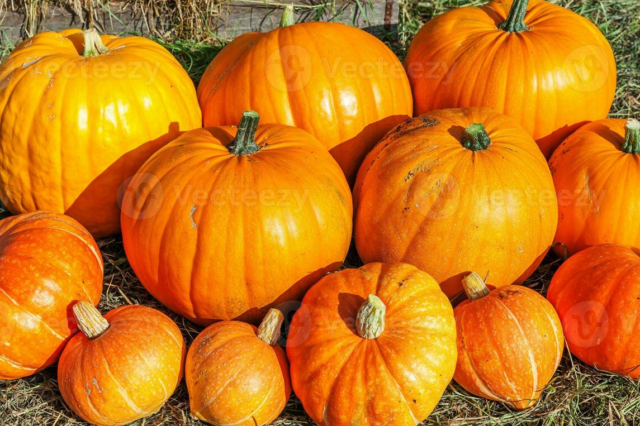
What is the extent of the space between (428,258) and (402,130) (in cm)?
66

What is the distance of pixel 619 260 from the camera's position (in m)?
3.23

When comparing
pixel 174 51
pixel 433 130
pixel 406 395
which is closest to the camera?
pixel 406 395

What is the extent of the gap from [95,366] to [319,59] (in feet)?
6.16

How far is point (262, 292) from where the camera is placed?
128 inches

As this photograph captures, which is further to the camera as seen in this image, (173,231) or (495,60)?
(495,60)

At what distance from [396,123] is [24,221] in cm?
196

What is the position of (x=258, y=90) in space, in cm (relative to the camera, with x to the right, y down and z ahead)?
(-32, -64, 372)

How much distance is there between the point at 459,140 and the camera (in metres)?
3.37

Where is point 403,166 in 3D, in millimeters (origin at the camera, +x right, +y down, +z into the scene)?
(387, -216, 3301)

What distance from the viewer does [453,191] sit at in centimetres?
317

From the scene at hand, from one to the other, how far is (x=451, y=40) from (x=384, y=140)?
0.87m

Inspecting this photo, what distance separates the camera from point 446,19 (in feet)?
13.6

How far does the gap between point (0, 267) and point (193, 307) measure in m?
0.84

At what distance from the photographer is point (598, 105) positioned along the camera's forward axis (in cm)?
398

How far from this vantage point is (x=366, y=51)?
386 cm

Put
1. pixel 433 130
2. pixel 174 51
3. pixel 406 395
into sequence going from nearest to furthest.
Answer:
pixel 406 395
pixel 433 130
pixel 174 51

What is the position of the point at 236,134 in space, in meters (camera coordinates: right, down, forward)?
(-0.40, -0.38, 3.42)

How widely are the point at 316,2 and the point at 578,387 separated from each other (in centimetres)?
311

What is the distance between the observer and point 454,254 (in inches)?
128

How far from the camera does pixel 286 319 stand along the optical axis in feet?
11.0

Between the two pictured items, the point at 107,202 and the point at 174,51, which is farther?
the point at 174,51
